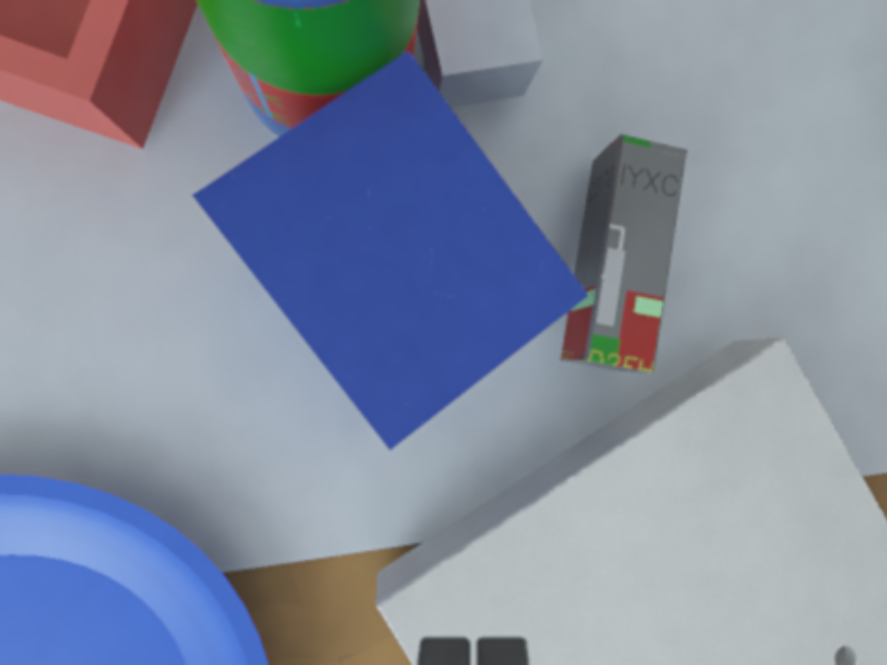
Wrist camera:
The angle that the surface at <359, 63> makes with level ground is 90°.
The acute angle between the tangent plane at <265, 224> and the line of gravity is 90°.
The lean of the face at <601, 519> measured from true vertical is 90°.
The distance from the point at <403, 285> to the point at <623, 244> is 6.4cm.
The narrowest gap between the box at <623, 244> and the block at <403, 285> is 0.9cm.
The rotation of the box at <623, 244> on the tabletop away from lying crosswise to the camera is 80°.
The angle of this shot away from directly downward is 6°.
